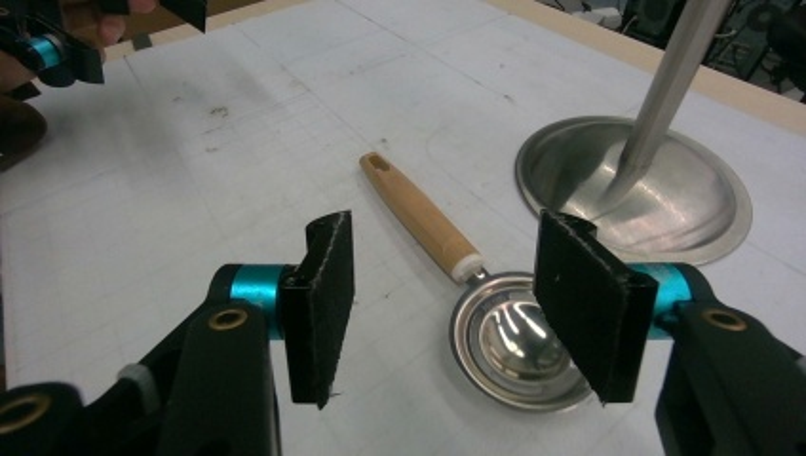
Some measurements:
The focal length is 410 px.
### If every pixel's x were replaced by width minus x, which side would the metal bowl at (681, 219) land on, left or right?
left

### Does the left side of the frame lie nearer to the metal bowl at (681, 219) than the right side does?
no

